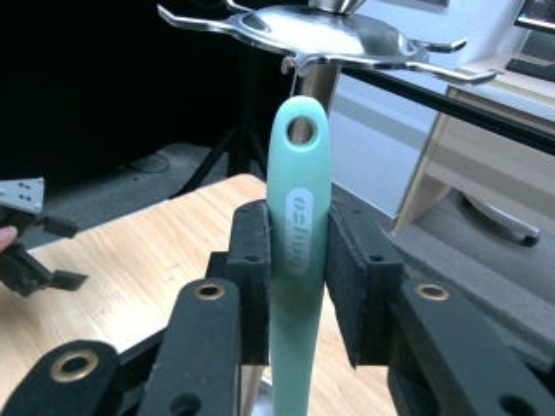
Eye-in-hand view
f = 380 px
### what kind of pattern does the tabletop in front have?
light wood grain

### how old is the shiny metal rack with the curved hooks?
i can't tell how old the metal rack is from a photo.

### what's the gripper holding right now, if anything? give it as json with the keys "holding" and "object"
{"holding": true, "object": "mint-green utensil handle"}

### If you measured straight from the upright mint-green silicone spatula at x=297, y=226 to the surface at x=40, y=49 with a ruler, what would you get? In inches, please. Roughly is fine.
~60 inches

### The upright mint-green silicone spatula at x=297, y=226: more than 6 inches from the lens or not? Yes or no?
no

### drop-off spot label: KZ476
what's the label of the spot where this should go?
it should go to the spot labeled KZ476.

